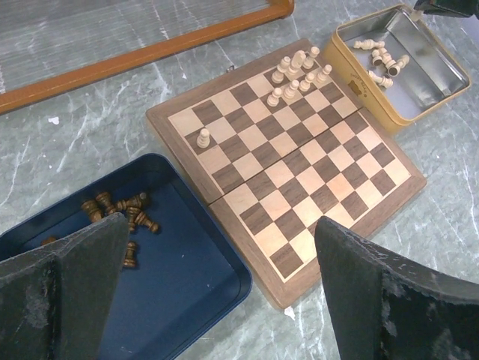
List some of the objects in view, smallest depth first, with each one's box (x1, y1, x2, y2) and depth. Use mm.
dark brown chess piece: [96, 192, 118, 215], 363 mm
dark brown chess piece: [135, 212, 159, 233], 366 mm
dark brown chess piece: [116, 192, 150, 212], 371 mm
light wooden chess piece: [197, 128, 210, 148], 393 mm
wooden chessboard: [147, 39, 426, 308], 409 mm
light wooden chess piece: [266, 88, 283, 107], 444 mm
light wooden chess piece: [287, 50, 306, 75], 447 mm
light wooden chess piece: [284, 80, 299, 99], 455 mm
light wooden chess piece: [272, 56, 290, 84], 459 mm
light wooden chess piece: [299, 72, 316, 92], 465 mm
light wooden chess piece: [315, 64, 332, 84], 478 mm
light wooden chess piece: [302, 46, 320, 70], 481 mm
light wooden chess piece: [368, 70, 393, 88], 529 mm
light wooden chess piece: [388, 55, 409, 76], 544 mm
light wooden chess piece: [353, 39, 385, 50], 550 mm

